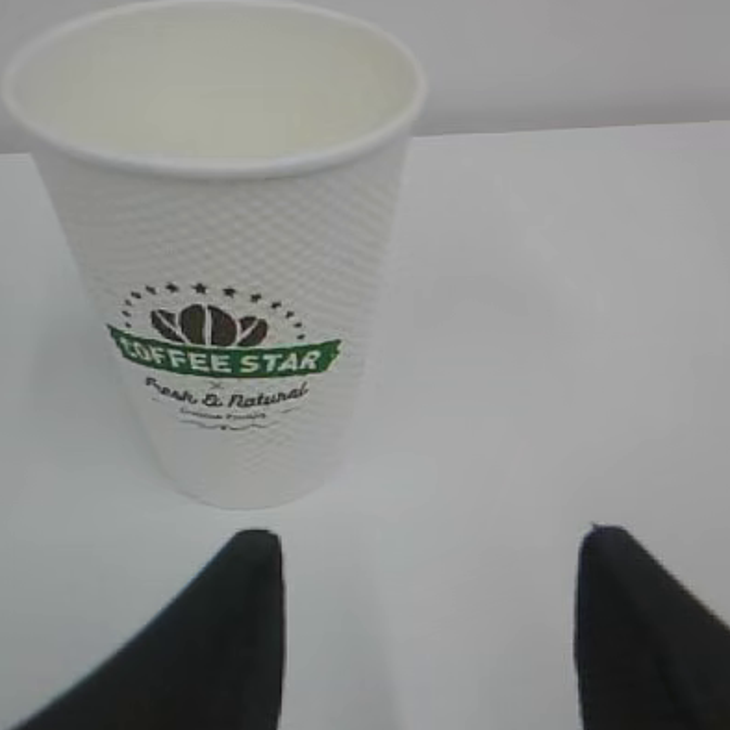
the paper cup located at <219, 258> tip-to-tip length - 4.5 inches
